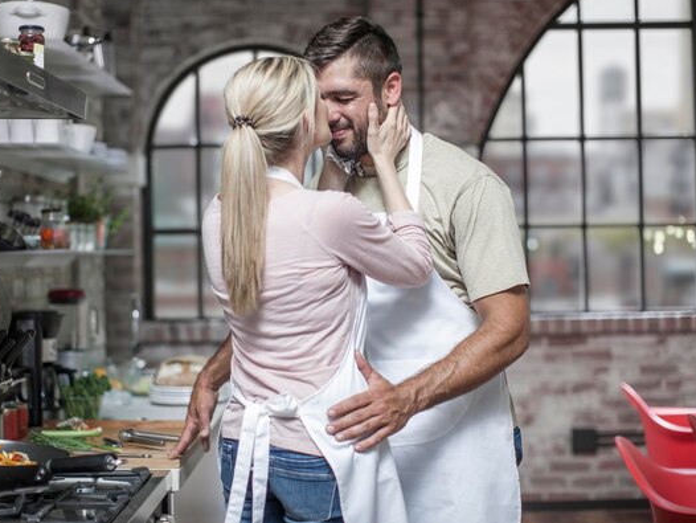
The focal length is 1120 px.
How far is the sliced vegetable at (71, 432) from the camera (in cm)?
337.3
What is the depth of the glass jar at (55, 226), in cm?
416.0
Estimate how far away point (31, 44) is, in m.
3.102
